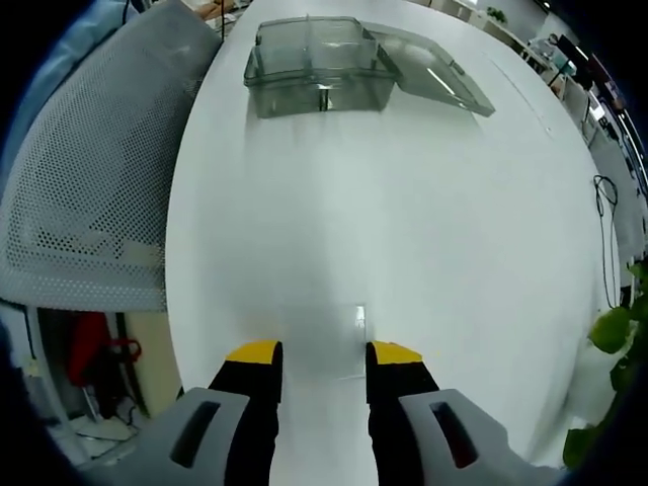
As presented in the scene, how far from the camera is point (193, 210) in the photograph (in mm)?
136

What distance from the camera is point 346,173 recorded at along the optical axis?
143 mm

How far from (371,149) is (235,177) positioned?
103 mm

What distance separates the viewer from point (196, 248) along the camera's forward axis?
5.13 inches

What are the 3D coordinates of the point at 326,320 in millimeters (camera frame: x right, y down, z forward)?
(1, 43, 123)

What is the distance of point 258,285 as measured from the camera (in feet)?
0.414

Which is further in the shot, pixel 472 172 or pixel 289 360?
pixel 472 172

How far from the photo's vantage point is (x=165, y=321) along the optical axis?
12.1cm

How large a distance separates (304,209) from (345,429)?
15.4cm

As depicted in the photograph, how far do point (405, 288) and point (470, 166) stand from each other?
12.7 cm

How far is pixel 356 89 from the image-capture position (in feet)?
0.417

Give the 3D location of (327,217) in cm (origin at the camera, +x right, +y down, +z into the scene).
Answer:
(0.2, -1.9, 13.6)

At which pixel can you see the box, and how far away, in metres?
[315, 90], 0.126 metres

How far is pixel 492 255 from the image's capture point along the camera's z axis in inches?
5.19

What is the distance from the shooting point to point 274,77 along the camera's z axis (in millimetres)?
108

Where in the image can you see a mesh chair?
(92, 182)

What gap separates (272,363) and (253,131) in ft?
0.544

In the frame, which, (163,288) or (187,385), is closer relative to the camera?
(187,385)
